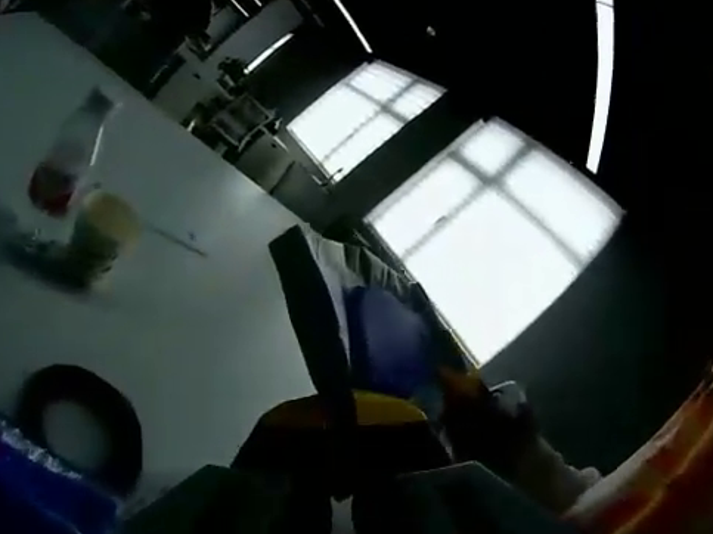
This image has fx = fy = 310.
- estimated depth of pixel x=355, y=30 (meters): 3.52
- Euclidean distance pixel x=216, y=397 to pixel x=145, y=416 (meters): 0.10
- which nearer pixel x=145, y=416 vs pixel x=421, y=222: pixel x=145, y=416
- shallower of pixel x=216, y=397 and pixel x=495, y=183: pixel x=216, y=397
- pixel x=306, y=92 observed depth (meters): 4.38
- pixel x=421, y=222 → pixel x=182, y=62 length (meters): 2.73
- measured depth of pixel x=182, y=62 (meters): 2.11
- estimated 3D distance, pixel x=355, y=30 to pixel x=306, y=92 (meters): 1.31
